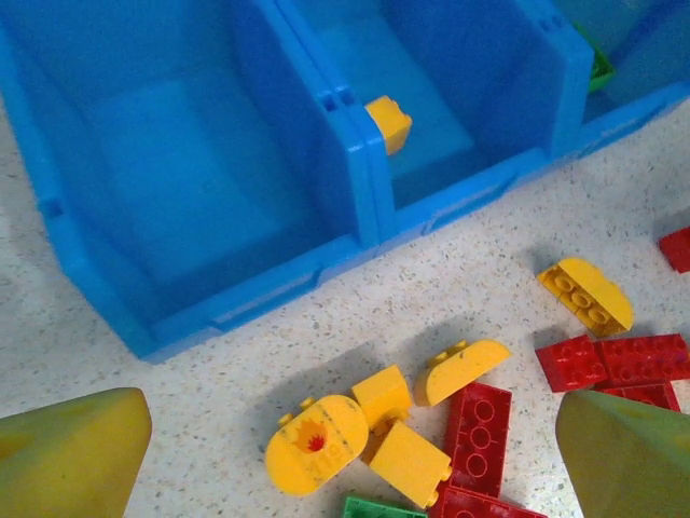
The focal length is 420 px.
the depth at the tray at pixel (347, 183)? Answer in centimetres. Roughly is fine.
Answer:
23 centimetres or so.
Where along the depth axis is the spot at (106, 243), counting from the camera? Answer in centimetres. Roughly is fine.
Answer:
Its depth is about 22 centimetres.
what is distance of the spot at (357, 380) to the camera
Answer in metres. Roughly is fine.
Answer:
The camera is 0.28 metres from the spot at (357, 380).
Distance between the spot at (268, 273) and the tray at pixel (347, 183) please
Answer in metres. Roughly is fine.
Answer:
approx 0.07 metres
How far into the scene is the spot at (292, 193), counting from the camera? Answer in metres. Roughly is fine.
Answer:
It's about 0.32 metres away.
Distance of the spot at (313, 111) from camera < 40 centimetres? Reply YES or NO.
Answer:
YES
